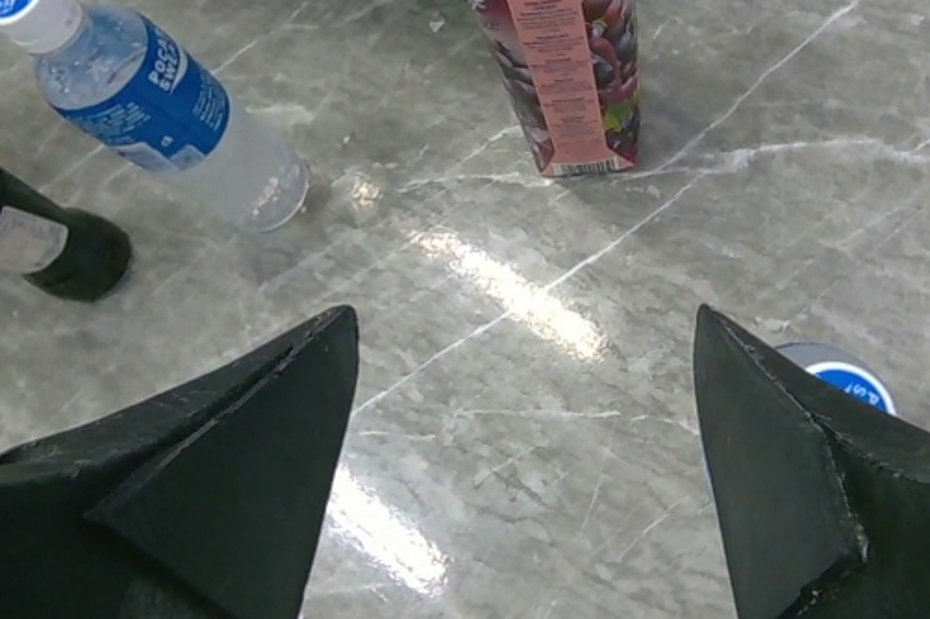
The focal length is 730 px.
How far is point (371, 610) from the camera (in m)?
0.390
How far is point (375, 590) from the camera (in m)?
0.394
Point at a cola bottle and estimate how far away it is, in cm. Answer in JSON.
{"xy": [0, 225], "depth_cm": 40.4}
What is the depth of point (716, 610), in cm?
36.1
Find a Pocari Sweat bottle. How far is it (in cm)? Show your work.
Pixel: (112, 71)
Edge pixels: (110, 147), (180, 47)
Size in pixels = sqrt((180 - 110)**2 + (147 - 47)**2) = 122 px
Physical size ~ 6.1 cm
Depth = focal length * physical size / size in pixels = 730 * 6.1 / 122 = 36.5 cm
